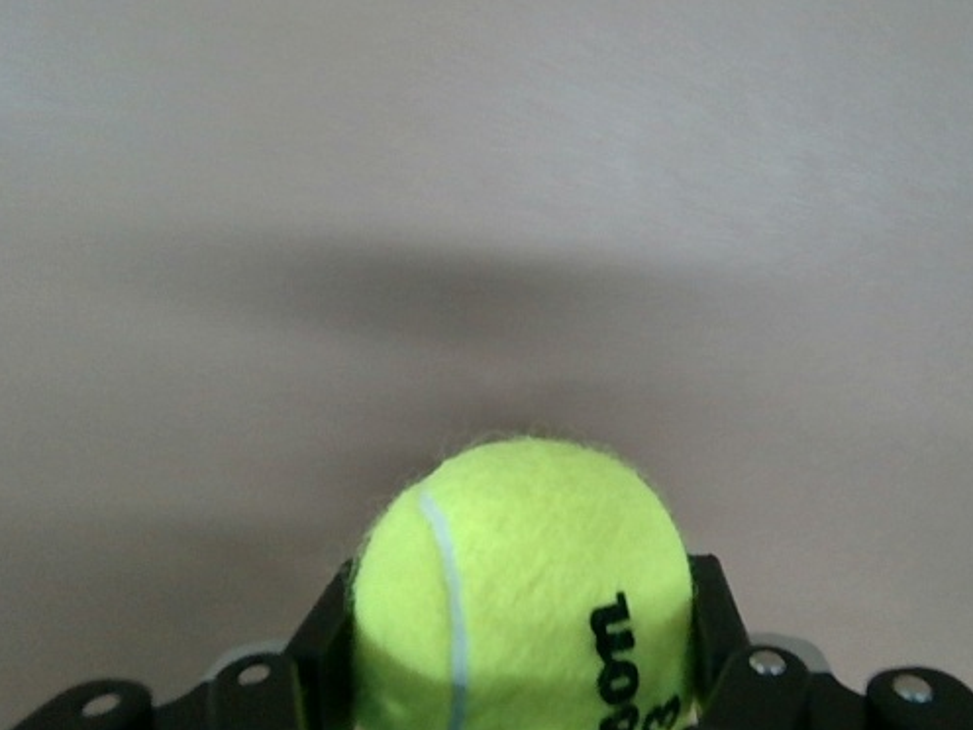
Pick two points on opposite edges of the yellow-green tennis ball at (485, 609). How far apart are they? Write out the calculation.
Real size ≈ 5.9 cm
Opposite edges: (354, 609), (689, 609)
Size in pixels = 689 - 354 = 335 px
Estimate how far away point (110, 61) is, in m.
0.29
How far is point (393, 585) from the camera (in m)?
0.13
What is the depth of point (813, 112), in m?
0.29
